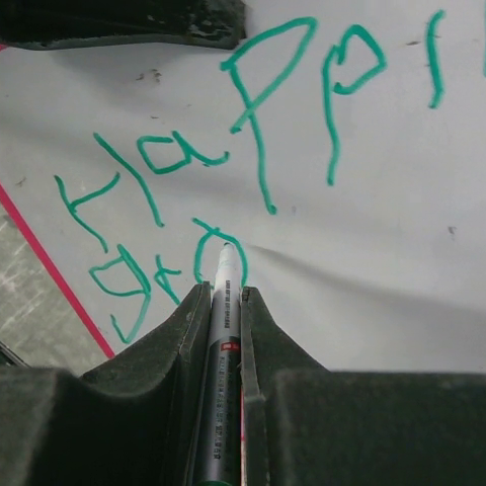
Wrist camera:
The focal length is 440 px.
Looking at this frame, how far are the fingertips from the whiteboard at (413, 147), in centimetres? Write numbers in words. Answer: nine centimetres
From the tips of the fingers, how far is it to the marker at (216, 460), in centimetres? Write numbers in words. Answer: seven centimetres
